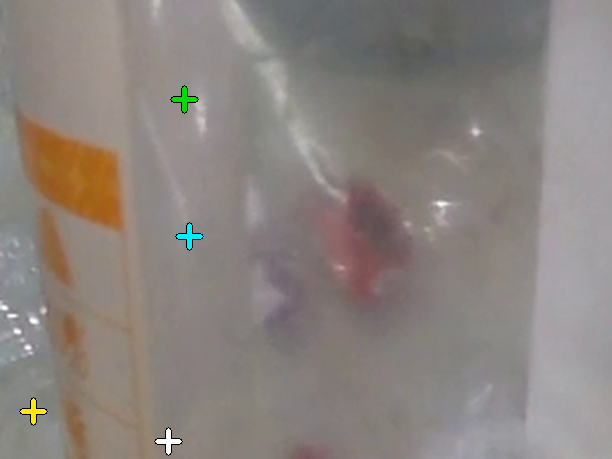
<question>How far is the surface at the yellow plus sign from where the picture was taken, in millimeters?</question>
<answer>411</answer>
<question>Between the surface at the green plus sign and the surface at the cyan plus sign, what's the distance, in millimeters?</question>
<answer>9</answer>
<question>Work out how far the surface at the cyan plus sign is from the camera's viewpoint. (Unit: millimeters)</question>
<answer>61</answer>
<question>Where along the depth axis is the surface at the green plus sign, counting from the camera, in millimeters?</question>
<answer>60</answer>
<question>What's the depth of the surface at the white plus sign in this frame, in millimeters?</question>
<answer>62</answer>
